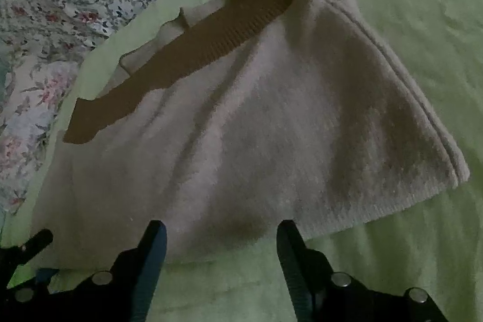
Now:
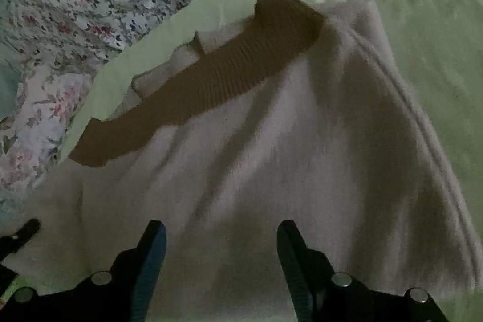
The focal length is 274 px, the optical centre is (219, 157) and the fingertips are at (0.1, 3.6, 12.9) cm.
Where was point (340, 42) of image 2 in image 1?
[312, 2]
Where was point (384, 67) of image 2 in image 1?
[351, 17]
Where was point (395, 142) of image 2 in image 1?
[364, 71]
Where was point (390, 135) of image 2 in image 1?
[359, 66]
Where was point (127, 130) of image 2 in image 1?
[115, 102]
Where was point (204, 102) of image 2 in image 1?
[189, 66]
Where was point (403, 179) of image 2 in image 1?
[374, 97]
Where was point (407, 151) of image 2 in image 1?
[376, 77]
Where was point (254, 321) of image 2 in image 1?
[246, 251]
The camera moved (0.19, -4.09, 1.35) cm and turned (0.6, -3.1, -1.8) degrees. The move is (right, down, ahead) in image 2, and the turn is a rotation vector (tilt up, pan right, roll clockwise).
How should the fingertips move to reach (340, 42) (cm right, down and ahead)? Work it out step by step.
Same point in image 1: (312, 2)
Lens distortion: too large to triangulate
Depth: about 18.4 cm
Right of the camera: about 9.4 cm
Down from the camera: about -9.0 cm
Offset = (right, down, depth) - fingertips = (9.4, -9.0, 18.4) - (0.1, 3.6, 12.9) = (9.3, -12.6, 5.5) cm
If I closed now, would that point be between the fingertips? no
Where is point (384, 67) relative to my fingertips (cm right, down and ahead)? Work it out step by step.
Same point in image 1: (351, 17)
Lens distortion: too large to triangulate
Depth: about 15.1 cm
Right of the camera: about 10.9 cm
Down from the camera: about -6.0 cm
Offset = (right, down, depth) - fingertips = (10.9, -6.0, 15.1) - (0.1, 3.6, 12.9) = (10.8, -9.6, 2.2) cm
If I closed now, would that point be between the fingertips? no
